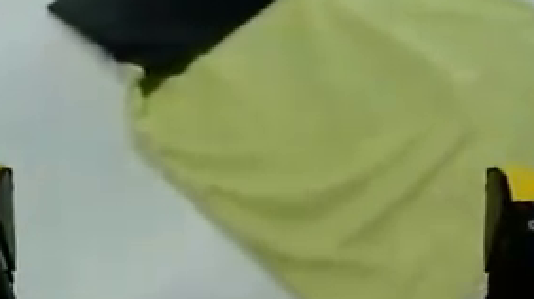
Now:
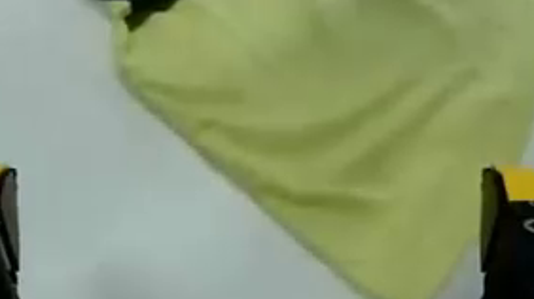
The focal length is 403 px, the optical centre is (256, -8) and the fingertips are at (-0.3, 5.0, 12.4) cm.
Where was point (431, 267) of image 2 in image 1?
out of view
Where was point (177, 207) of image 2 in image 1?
[187, 268]
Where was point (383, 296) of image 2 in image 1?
out of view
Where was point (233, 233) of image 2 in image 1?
[238, 292]
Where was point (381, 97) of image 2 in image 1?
[385, 159]
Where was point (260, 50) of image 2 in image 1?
[269, 114]
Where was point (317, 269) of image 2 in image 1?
out of view
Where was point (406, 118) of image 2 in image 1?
[409, 179]
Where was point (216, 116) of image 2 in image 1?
[225, 183]
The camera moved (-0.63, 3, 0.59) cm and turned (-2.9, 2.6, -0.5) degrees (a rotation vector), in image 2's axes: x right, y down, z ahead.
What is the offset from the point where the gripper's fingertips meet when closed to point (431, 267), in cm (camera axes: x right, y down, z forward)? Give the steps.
Same point in image 1: out of view, so can't triangulate
Depth ≈ 14.1 cm
Right of the camera ≈ 8.1 cm
Down from the camera ≈ 12.7 cm
Offset = (right, down, depth) - fingertips = (8.1, 12.7, 14.1) - (-0.3, 5.0, 12.4) = (8.4, 7.7, 1.7) cm
Between the fingers? no
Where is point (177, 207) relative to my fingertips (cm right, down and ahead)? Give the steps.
Same point in image 1: (187, 268)
Lens distortion: too large to triangulate
Depth ≈ 16.6 cm
Right of the camera ≈ -3.7 cm
Down from the camera ≈ 10.0 cm
Offset = (right, down, depth) - fingertips = (-3.7, 10.0, 16.6) - (-0.3, 5.0, 12.4) = (-3.4, 5.0, 4.2) cm
Between the fingers? no
